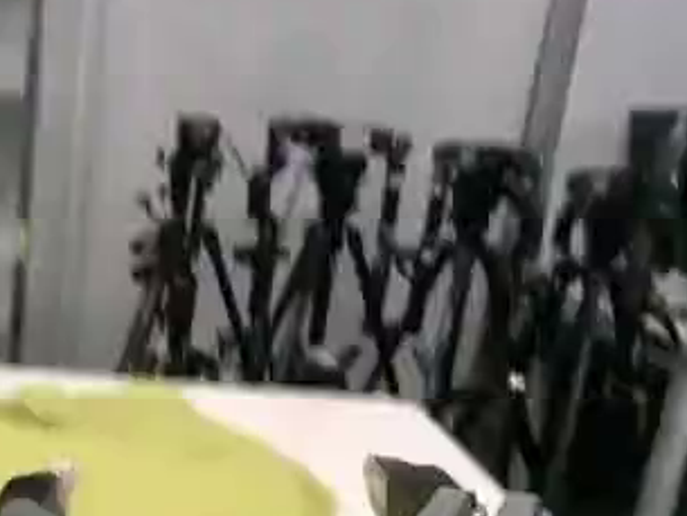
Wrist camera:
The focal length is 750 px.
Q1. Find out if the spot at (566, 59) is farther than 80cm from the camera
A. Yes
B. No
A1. A

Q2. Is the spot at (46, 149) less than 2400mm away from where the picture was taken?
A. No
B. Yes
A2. B

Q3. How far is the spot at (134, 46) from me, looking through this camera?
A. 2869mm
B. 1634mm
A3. B

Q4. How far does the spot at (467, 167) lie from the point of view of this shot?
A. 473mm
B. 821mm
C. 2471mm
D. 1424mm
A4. D

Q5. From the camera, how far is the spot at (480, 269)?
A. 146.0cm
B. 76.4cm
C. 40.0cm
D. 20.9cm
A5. A

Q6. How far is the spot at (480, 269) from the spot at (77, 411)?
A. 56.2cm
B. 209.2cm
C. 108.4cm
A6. C

